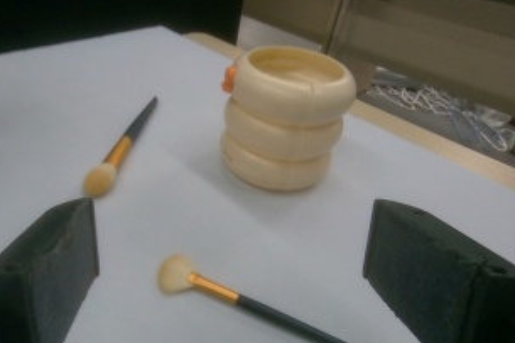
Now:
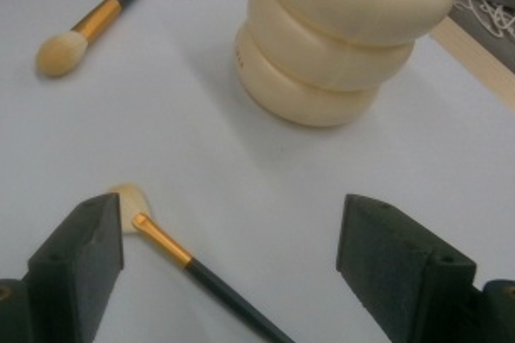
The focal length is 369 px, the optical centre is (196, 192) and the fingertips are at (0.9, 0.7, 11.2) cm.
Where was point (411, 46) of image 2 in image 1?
[341, 121]
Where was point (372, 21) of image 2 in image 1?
[311, 110]
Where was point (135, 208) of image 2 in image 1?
[186, 269]
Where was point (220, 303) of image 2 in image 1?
[269, 323]
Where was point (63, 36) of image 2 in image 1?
[99, 167]
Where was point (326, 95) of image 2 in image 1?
[296, 165]
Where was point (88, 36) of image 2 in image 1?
[115, 164]
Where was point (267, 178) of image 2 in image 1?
[273, 231]
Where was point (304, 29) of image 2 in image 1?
[268, 125]
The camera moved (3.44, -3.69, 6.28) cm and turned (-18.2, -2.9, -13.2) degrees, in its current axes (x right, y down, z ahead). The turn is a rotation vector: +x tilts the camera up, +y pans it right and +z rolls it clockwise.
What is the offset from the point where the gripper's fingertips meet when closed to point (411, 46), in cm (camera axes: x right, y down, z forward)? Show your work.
Same point in image 1: (341, 121)
Lens distortion: small
With the camera's turn undone = (341, 121) rotated by (18.2, 2.9, 13.2) degrees = (409, 29)
Disparity in y = 29 - 46 = -17 px
Pixels from centre = 29 - 192 = -163 px
Depth = (focal length * move down - pixels from centre * move ahead) / disparity = (369 * (-3.69) - (-163) * 6.28) / (-17) = (-1361.61 - (-1023.64)) / (-17) = -337.97 / (-17) = 19.9 cm
Right of the camera ~ 11.7 cm
Down from the camera ~ -8.0 cm
From the fingertips = (right, down, depth) - fingertips = (11.7, -8.0, 19.9) - (0.9, 0.7, 11.2) = (10.8, -8.7, 8.7) cm
Would closing now pinch that exact spot? no
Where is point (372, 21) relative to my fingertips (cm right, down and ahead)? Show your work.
Same point in image 1: (311, 110)
Lens distortion: small, but the parallax is too slight for a reliable depth
Depth ~ 17.3 cm
Right of the camera = (x - centre x) * depth / focal length = (372 - 196) * 17.3 / 369 = 8.3 cm
Down from the camera = (y - centre y) * depth / focal length = (21 - 192) * 17.3 / 369 = -8.0 cm
From the fingertips = (right, down, depth) - fingertips = (8.3, -8.0, 17.3) - (0.9, 0.7, 11.2) = (7.4, -8.7, 6.1) cm
Would closing now pinch that exact spot? no
